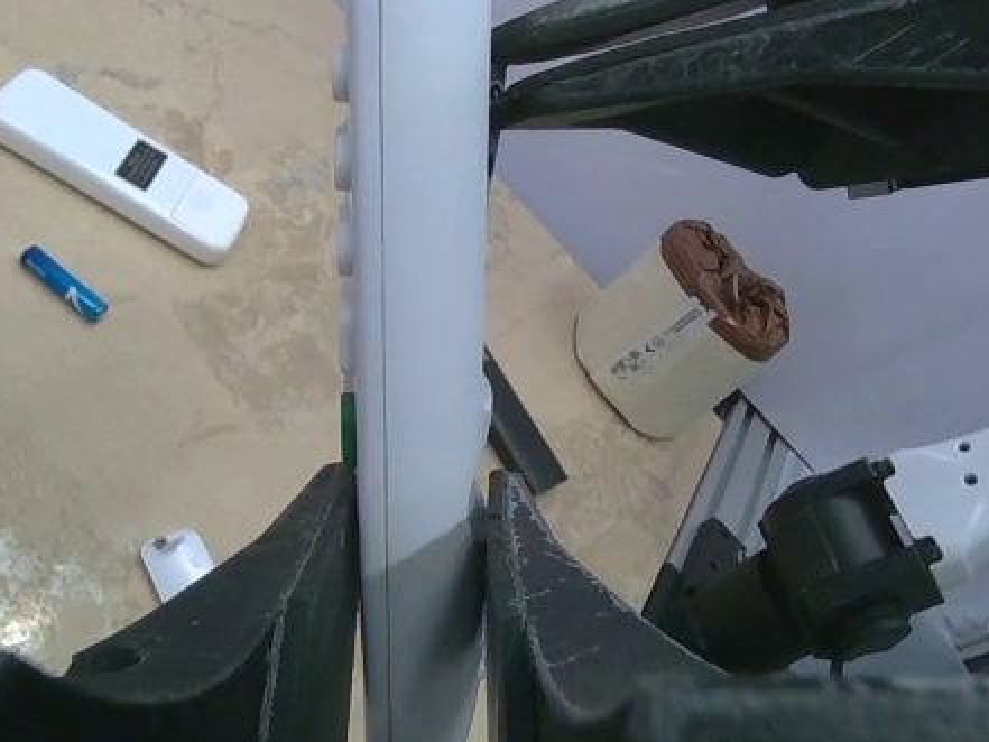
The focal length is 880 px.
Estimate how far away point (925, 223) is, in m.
0.665
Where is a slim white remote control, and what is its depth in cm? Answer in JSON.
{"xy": [41, 117], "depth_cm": 42.8}
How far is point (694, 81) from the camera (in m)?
0.120
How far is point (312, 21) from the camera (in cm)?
71.1
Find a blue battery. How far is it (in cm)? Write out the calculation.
Location: (61, 283)
Opposite edges: (24, 251), (101, 315)
Apparent span = √((101 - 24)² + (315 - 251)²) = 100 px
Physical span ≈ 4.4 cm
Depth = focal length × physical span / apparent span = 880 × 4.4 / 100 = 38.7 cm
